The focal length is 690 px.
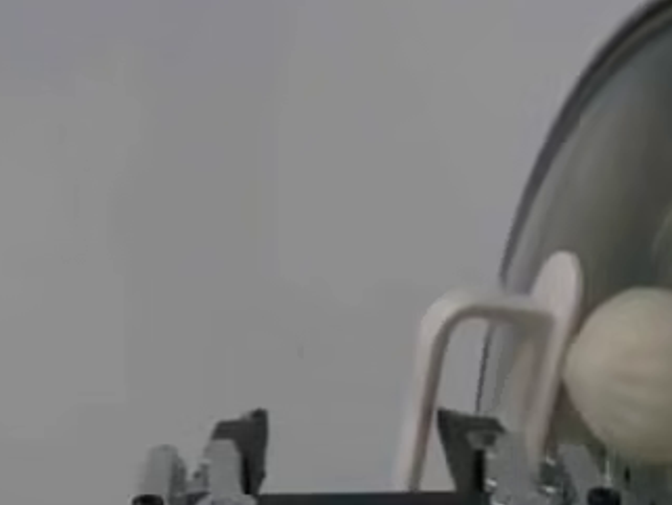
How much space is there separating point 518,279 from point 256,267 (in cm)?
25.7

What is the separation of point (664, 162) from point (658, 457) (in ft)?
0.41

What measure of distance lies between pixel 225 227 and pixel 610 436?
1.117ft

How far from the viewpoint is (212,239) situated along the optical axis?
1.806 ft

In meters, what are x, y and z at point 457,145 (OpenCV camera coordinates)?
(0.096, -0.085, 0.553)

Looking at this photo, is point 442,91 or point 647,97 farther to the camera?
point 442,91

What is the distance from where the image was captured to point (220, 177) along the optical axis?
545 mm

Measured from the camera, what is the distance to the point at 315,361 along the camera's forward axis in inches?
22.45

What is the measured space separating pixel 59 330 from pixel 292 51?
290mm

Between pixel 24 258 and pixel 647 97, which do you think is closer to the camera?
pixel 647 97

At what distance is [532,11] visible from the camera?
542mm

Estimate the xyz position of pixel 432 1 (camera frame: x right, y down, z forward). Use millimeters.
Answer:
(74, -194, 538)

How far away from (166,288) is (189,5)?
0.724ft

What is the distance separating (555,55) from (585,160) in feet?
0.87

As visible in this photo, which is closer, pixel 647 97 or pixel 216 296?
pixel 647 97

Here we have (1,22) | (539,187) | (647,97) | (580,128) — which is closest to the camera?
(647,97)

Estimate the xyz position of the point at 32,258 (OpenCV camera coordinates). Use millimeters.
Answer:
(-243, 5, 543)

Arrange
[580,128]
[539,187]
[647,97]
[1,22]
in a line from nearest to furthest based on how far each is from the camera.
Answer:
1. [647,97]
2. [580,128]
3. [539,187]
4. [1,22]

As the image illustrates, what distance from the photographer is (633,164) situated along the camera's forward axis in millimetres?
302

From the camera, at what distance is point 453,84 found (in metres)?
0.55

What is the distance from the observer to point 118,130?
0.54m

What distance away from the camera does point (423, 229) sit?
0.56m

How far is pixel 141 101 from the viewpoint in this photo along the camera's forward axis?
534 mm
